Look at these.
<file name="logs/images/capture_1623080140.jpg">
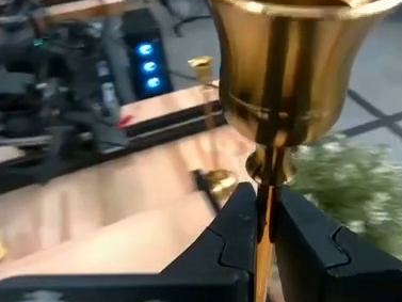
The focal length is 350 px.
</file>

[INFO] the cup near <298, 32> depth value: 6cm
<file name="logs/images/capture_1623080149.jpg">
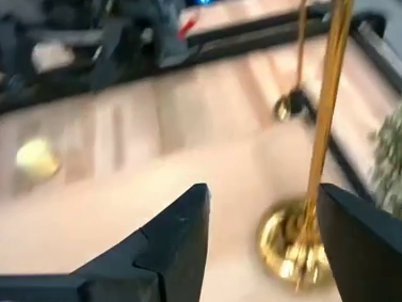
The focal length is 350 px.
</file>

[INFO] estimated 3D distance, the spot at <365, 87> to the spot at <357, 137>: 10cm
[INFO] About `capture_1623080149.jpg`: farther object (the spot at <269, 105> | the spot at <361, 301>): the spot at <269, 105>
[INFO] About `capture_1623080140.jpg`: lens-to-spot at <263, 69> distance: 7cm
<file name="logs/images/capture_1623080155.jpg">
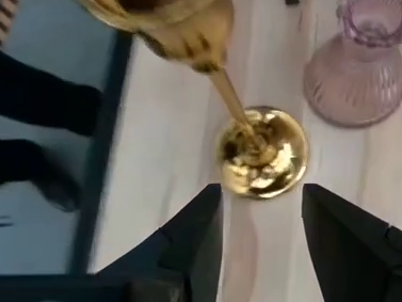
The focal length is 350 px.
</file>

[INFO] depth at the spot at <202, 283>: 7cm
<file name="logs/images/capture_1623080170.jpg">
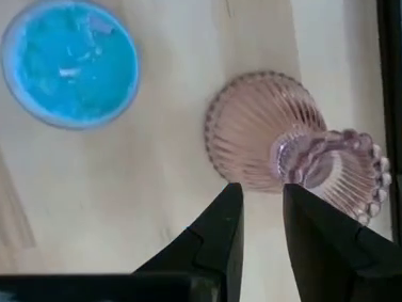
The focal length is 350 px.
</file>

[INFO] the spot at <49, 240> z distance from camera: 20cm
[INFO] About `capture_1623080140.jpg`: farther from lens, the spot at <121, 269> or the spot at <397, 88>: the spot at <397, 88>
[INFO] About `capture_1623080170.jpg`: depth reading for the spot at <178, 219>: 21cm
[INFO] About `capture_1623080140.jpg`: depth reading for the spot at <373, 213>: 29cm
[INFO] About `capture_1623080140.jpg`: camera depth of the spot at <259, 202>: 10cm
